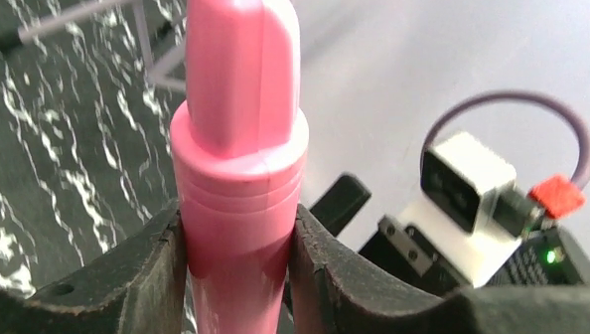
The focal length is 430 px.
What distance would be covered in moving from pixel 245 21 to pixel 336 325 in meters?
0.058

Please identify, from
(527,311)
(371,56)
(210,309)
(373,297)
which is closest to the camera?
(527,311)

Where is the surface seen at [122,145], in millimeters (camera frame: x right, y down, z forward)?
(-208, -26, 498)

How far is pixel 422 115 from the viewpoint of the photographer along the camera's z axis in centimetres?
70.8

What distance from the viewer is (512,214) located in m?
0.227

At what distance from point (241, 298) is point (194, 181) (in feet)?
0.167

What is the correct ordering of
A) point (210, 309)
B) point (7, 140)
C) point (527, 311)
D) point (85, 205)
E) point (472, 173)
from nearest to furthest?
point (527, 311) < point (210, 309) < point (472, 173) < point (7, 140) < point (85, 205)

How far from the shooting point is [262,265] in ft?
0.419

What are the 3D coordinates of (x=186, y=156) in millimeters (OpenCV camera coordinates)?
(-27, -3, 102)

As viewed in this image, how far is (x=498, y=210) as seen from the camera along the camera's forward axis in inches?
9.11

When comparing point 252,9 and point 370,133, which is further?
point 370,133

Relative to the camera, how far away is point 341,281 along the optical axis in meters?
0.081

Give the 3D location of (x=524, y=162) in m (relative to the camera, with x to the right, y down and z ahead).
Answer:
(0.329, -0.007, 0.657)

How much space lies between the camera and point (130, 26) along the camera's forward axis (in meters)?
0.617

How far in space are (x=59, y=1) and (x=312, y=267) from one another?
57.9 cm

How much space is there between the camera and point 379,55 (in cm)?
72.4

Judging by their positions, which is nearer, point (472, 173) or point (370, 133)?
point (472, 173)

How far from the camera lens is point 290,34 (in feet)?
0.295

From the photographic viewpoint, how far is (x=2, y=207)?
35.2 centimetres

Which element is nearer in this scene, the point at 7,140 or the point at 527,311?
the point at 527,311

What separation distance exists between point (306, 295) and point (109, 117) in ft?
1.553

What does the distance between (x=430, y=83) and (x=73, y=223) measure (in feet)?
1.811
